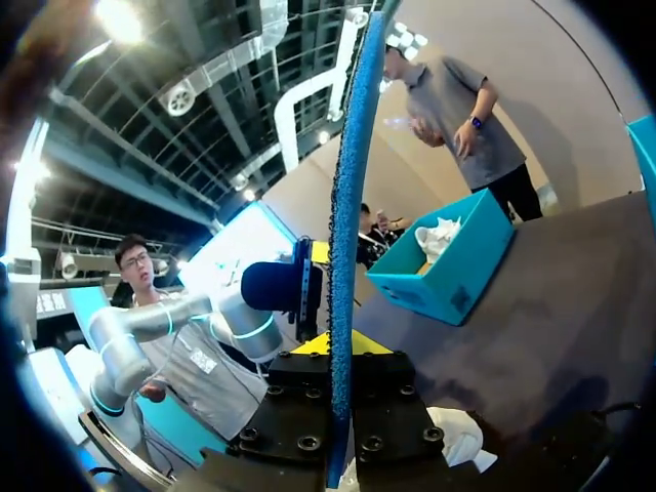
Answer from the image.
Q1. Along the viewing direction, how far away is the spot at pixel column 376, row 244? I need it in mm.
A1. Roughly 1752mm.

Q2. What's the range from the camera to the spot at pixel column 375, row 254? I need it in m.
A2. 1.77m or so.

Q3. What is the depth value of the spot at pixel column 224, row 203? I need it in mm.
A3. Depth: 5179mm.

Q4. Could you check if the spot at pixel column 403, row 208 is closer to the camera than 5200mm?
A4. yes

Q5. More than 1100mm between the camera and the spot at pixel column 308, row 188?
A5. yes

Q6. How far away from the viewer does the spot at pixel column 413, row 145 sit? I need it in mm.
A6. It's about 1986mm away.

